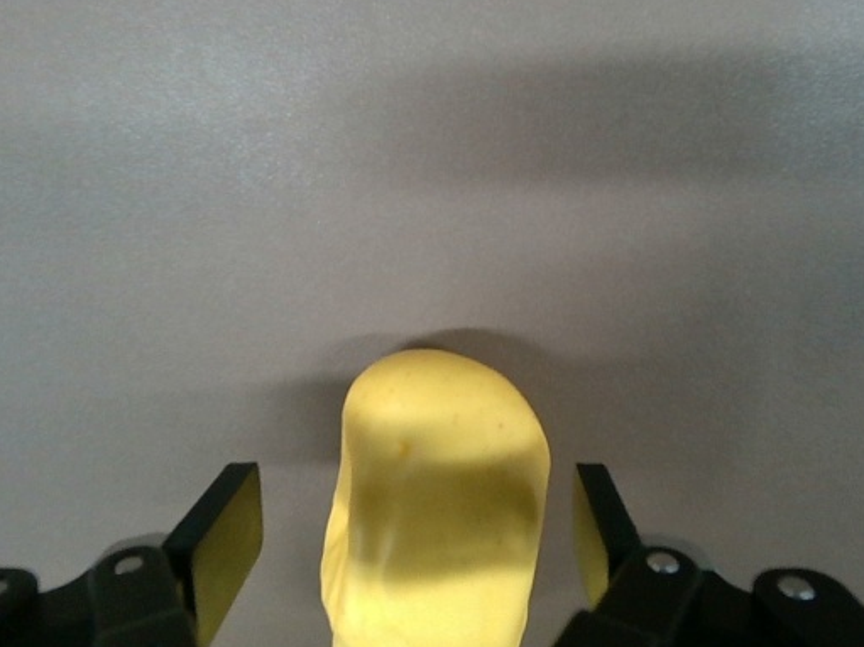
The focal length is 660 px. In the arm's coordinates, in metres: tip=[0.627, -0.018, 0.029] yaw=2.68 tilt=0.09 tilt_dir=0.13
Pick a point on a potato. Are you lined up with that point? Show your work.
Potato: pixel (435, 516)
Where the gripper would land: (417, 516)
Error right in the image ≈ 0.005 m
Error up in the image ≈ 0.005 m
Image right, in the arm's axes = (cos(yaw), sin(yaw)) = (cos(2.68), sin(2.68)) = (-0.895, 0.445)
Image up, in the arm's axes = (-sin(yaw), cos(yaw)) = (-0.445, -0.895)
Move = error right × image right + error up × image up = 0.005 × (-0.895, 0.445) + 0.005 × (-0.445, -0.895) = (-0.007, -0.002) m
Target = tip + move = (0.627, -0.018) + (-0.007, -0.002) = (0.620, -0.020) m
Length of the move = √((-0.007)² + (-0.002)²) = 0.007 m
Lined up (within 0.02 m)? 0.007 < 0.02, so yes
